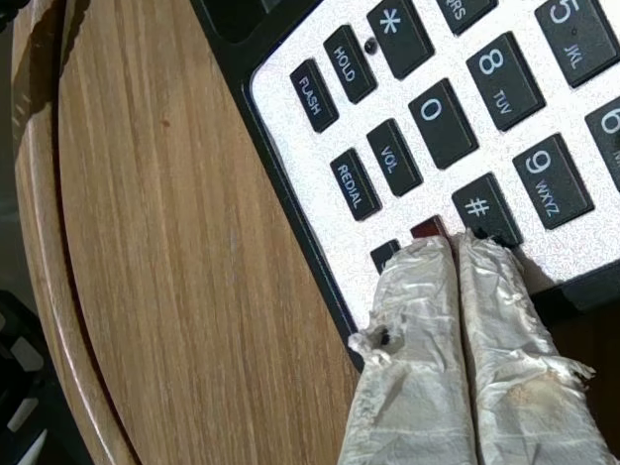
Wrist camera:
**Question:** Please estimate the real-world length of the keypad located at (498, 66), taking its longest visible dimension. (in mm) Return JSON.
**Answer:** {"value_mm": 15}

